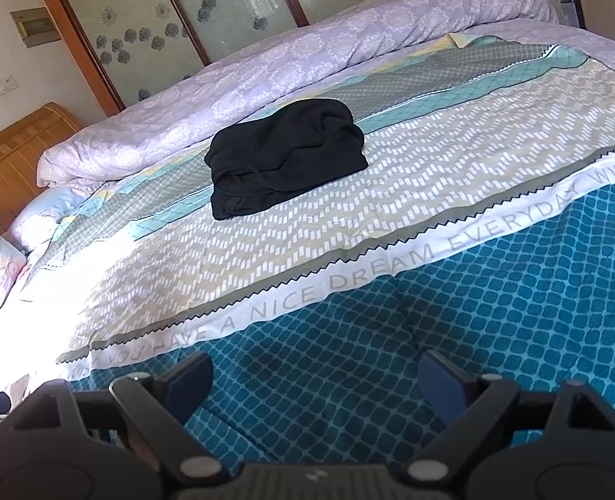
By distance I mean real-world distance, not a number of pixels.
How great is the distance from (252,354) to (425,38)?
3.362ft

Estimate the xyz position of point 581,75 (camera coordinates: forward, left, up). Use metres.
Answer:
(0.455, -0.437, 0.287)

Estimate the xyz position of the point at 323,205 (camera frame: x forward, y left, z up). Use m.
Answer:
(0.442, -0.018, 0.051)

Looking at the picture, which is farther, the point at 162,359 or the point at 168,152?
the point at 168,152

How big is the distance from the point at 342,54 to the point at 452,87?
0.54 meters

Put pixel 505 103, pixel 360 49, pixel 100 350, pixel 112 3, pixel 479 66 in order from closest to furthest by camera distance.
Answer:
pixel 100 350 < pixel 505 103 < pixel 479 66 < pixel 360 49 < pixel 112 3

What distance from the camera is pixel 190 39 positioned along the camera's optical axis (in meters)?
2.04

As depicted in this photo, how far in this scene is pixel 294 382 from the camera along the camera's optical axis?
0.25 m

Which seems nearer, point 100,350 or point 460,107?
point 100,350

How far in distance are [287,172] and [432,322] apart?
295mm

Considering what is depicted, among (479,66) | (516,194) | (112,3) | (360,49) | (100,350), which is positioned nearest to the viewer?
(516,194)

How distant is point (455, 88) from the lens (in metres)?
0.58

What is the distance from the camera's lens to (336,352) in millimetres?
260

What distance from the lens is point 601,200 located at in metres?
0.26

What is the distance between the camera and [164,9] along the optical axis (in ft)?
6.24

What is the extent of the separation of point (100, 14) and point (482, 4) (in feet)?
7.29

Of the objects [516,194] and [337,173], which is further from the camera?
[337,173]

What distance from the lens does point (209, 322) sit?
0.35 metres

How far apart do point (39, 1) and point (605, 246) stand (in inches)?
113.91

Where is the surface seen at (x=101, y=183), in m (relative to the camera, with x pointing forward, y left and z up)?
(1.234, 0.743, 0.245)

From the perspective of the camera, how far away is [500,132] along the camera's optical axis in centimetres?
41.1

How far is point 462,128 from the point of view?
0.47 m

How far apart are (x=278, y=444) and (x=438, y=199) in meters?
0.27
